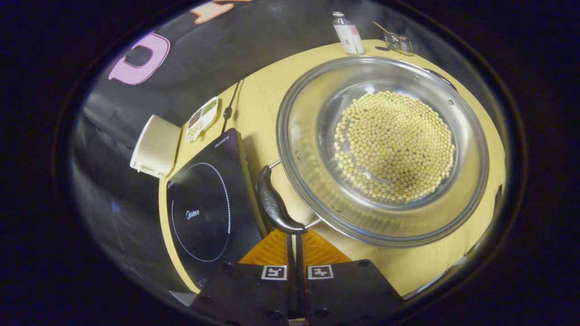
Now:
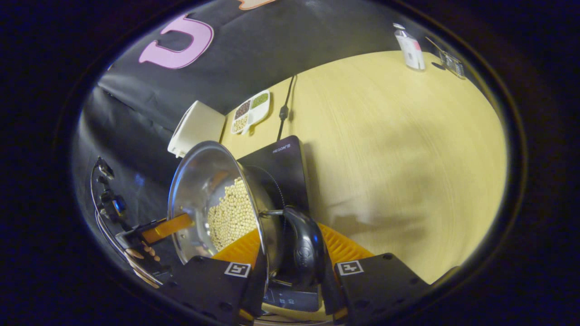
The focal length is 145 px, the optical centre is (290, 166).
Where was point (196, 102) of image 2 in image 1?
[153, 116]
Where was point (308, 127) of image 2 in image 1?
[250, 122]
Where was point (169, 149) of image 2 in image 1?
[131, 164]
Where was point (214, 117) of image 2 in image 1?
[170, 130]
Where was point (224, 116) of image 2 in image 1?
[180, 127]
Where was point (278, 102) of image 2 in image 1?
[225, 105]
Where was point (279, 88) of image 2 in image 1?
[227, 93]
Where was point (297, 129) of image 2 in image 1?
[240, 126]
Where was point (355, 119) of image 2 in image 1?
hidden
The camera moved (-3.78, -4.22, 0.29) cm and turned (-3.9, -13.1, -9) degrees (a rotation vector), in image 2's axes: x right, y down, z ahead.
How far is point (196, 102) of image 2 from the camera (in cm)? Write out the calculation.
Same point in image 1: (153, 116)
Lens distortion: too large to triangulate
Estimated depth: about 39.4 cm
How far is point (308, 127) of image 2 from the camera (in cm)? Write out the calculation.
Same point in image 1: (250, 122)
Lens distortion: too large to triangulate
Estimated depth: about 28.9 cm
